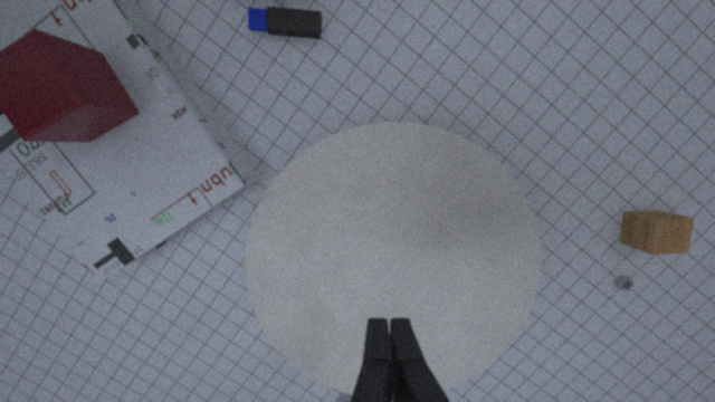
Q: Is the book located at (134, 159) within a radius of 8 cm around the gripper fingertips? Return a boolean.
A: false
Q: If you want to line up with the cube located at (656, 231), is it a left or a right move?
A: right
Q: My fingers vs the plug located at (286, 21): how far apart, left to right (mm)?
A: left 57
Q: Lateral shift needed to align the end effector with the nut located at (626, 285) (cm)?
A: right 18.7
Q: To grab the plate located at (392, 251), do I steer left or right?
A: right
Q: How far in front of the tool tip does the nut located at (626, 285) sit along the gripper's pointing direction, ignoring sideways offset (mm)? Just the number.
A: 100
